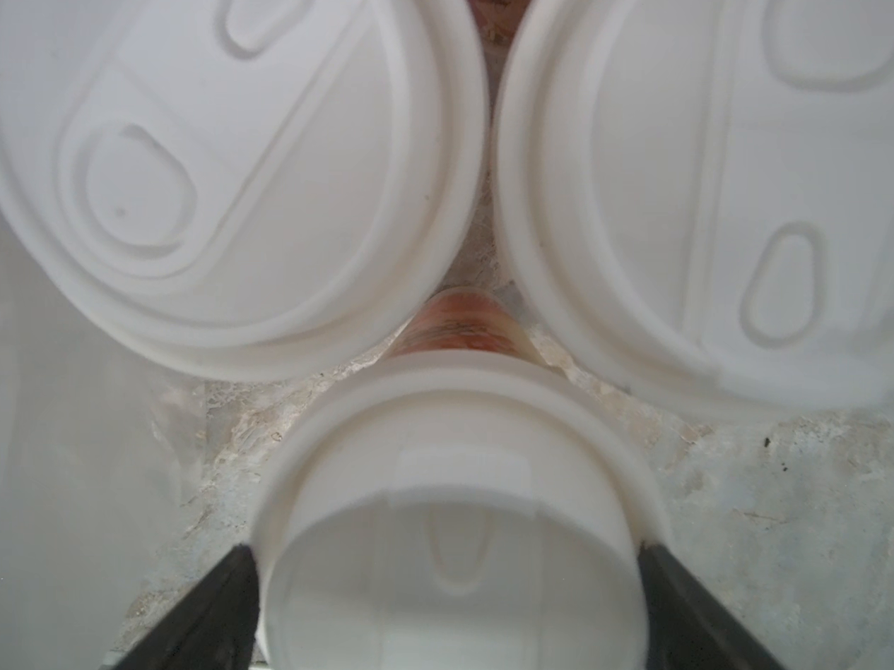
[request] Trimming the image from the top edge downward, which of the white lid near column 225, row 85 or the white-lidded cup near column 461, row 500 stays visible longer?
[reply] The white-lidded cup.
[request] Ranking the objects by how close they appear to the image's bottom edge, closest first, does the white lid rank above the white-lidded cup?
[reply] No.
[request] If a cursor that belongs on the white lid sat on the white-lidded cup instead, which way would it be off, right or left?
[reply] Right.
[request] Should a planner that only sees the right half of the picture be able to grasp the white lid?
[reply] No.
